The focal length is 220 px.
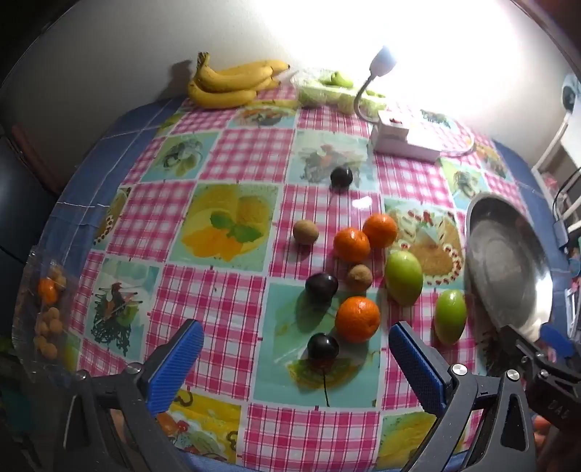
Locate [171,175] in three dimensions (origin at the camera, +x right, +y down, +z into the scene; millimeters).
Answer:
(-182, -118, 280)

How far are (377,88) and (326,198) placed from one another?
0.310m

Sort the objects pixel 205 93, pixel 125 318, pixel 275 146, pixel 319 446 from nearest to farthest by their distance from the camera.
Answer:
pixel 319 446 < pixel 125 318 < pixel 275 146 < pixel 205 93

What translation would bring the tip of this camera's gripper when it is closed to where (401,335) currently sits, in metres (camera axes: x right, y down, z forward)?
(0.050, 0.002, -0.040)

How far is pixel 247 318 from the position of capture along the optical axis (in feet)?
0.651

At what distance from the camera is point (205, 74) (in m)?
0.315

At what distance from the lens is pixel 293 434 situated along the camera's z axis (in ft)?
0.488

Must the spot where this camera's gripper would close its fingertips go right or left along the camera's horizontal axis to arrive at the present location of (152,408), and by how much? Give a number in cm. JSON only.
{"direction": "left", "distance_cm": 4.8}

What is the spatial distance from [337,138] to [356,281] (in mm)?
232

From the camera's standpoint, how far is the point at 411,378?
3.01 inches

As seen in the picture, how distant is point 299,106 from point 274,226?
270 millimetres

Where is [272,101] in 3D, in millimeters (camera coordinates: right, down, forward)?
(-44, -307, 366)

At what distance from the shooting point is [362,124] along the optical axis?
0.324 meters

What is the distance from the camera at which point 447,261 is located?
22.0 centimetres

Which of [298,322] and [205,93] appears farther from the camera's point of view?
[205,93]

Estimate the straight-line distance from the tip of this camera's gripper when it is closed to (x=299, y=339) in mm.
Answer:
72

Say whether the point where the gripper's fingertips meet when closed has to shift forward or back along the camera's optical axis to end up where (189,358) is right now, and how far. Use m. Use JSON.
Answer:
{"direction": "back", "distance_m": 0.044}

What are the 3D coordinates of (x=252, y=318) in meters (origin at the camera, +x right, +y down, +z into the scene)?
(-0.038, 0.058, 0.198)

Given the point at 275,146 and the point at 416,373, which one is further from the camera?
the point at 275,146

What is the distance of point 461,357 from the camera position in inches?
6.74

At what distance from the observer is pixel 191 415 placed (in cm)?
15.4

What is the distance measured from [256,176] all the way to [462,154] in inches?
15.17

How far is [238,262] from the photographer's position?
0.223m

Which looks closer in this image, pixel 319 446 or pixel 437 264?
pixel 319 446

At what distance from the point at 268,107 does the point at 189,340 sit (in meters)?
0.413

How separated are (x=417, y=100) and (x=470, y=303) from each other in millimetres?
464

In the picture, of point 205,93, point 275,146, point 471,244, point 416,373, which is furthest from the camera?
point 205,93
